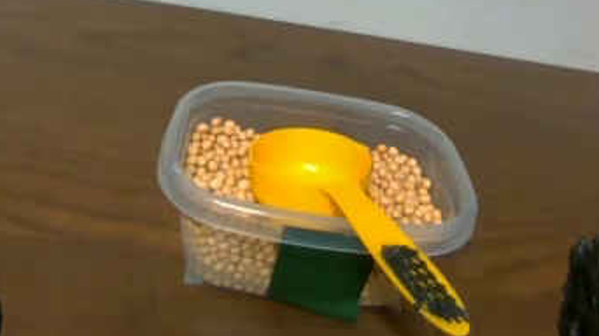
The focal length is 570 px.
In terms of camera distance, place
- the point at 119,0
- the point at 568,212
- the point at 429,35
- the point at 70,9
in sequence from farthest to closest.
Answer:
the point at 429,35 > the point at 119,0 > the point at 70,9 > the point at 568,212

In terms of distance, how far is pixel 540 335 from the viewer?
33.6cm

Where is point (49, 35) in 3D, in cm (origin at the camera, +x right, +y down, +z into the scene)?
(-22.7, -12.0, 49.5)

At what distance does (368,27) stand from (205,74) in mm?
223

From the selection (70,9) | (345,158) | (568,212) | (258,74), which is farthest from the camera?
(70,9)

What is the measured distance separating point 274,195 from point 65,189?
145 mm

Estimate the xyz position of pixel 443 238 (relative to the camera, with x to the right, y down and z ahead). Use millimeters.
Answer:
(66, 32, 272)

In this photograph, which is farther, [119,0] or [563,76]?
[563,76]

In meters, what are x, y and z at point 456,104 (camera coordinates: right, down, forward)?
(0.147, -0.061, 0.542)

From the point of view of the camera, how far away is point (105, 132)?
0.400m

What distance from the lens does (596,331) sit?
0.087 metres

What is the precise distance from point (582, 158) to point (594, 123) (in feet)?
0.265

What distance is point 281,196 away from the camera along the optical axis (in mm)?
286

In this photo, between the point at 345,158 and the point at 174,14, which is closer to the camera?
the point at 345,158

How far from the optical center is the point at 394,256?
0.239 m

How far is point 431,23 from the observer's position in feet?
2.068

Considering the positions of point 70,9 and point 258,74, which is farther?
point 70,9

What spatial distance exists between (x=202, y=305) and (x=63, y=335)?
0.069m

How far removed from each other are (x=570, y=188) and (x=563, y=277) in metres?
0.112

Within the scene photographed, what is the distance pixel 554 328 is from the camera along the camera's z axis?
1.125 ft

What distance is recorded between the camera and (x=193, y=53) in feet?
1.701

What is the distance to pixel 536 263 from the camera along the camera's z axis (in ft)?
1.260

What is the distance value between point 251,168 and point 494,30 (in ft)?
1.474
